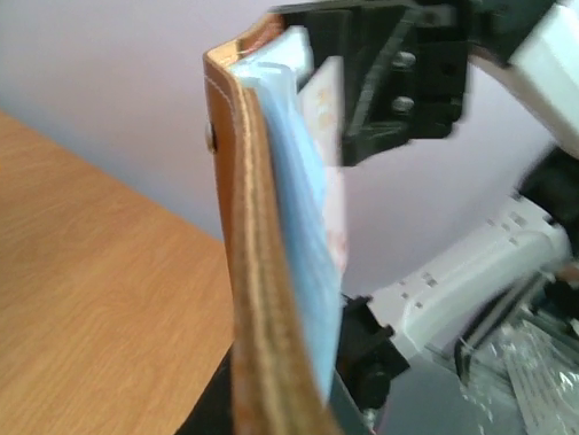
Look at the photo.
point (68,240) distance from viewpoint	562 millimeters
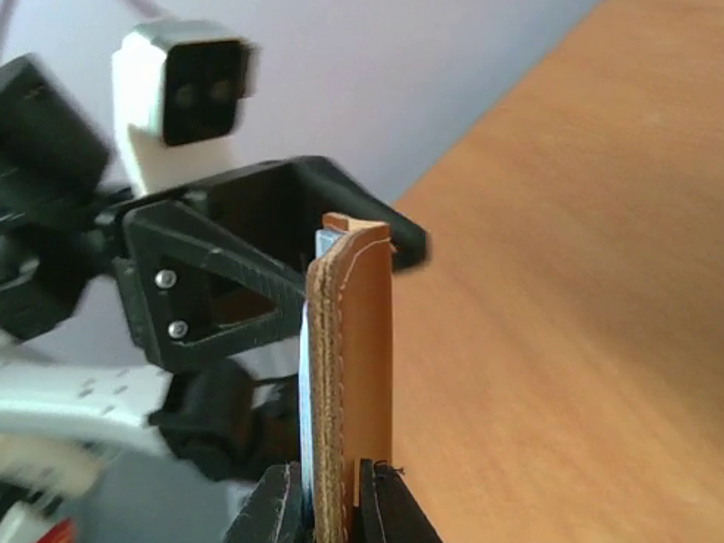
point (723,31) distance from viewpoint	504 millimeters
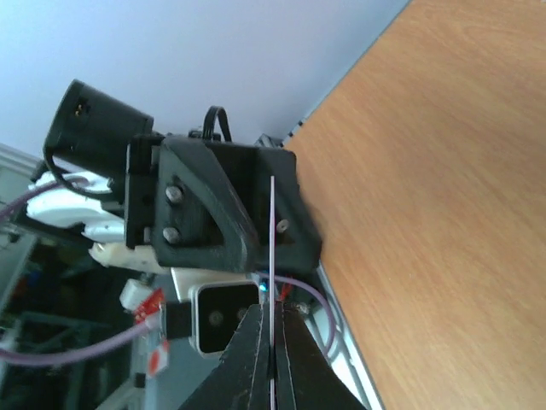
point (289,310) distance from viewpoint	86 millimeters
